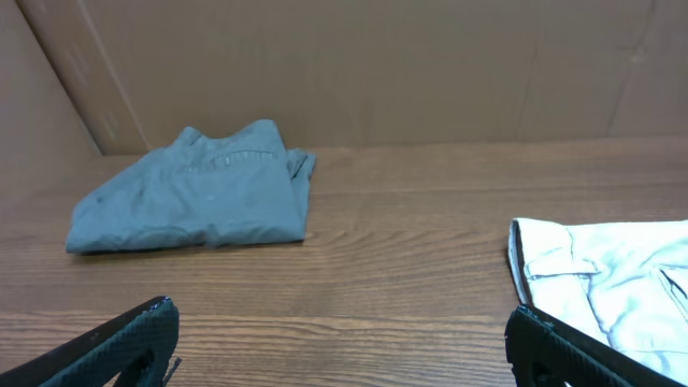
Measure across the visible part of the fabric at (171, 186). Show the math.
True size ≈ 27.7 cm
Edges: (95, 191), (308, 179)
Apparent size = √((308 − 95)² + (191 − 179)²) = 213 px
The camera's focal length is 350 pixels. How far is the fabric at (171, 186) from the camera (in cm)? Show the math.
Depth = focal length × true size / apparent size = 350 × 27.7 / 213 = 45.5 cm
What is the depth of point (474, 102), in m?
0.555
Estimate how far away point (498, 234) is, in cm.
37.9
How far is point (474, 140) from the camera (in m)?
0.589
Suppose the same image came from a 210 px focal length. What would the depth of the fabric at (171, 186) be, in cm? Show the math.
Depth = focal length × true size / apparent size = 210 × 27.7 / 213 = 27.3 cm
